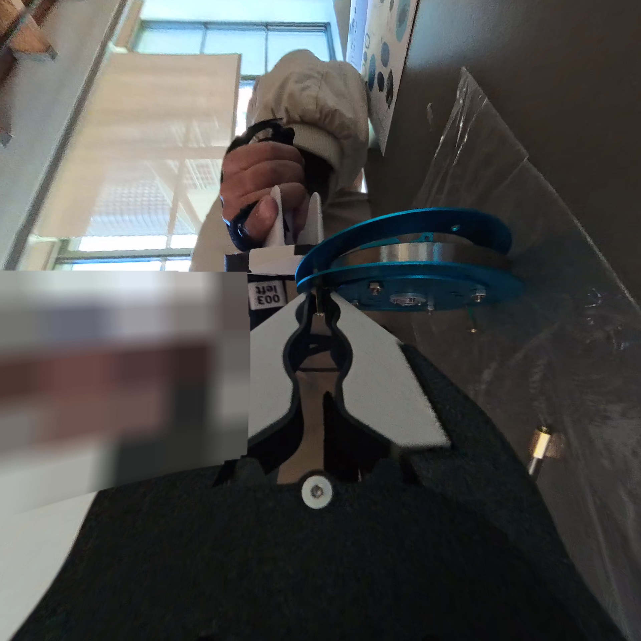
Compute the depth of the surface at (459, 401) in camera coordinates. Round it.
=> Approximately 3 inches.
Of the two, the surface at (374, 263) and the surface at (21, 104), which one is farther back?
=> The surface at (21, 104).
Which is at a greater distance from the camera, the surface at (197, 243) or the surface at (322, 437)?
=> The surface at (197, 243).
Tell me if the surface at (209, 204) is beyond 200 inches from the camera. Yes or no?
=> No.
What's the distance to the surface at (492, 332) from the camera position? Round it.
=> Approximately 7 inches.
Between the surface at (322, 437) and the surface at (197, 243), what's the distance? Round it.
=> Approximately 13 inches.
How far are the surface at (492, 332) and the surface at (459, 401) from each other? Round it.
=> Approximately 5 inches.
